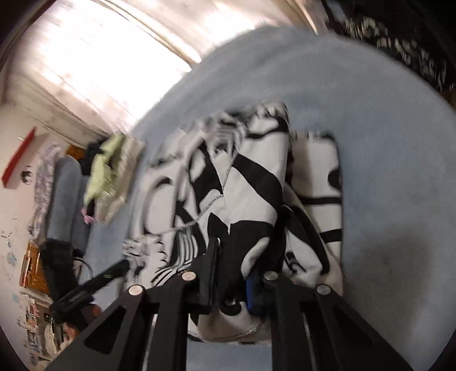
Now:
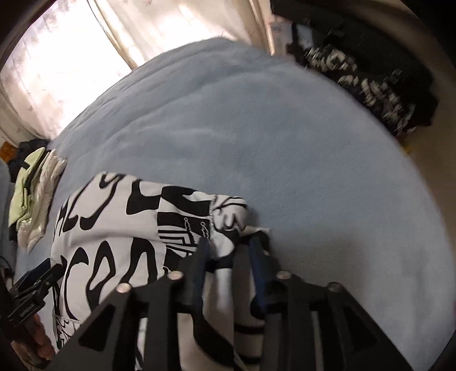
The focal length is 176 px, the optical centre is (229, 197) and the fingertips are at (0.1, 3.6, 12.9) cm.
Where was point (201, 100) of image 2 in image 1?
[266, 72]
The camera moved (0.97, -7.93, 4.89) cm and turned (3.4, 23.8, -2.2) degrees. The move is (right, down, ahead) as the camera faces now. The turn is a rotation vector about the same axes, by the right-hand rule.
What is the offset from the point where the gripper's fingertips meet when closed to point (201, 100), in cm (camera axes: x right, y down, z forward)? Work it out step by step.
Same point in image 1: (266, 72)
Lens distortion: too large to triangulate
Depth by eye: about 27.2 cm
Right of the camera: about -5.0 cm
Down from the camera: about -17.0 cm
From the fingertips = (right, down, depth) - fingertips = (-5.0, -17.0, 27.2) - (0.1, 3.6, 12.9) = (-5.1, -20.6, 14.3) cm
Would closing now pinch that exact spot? no
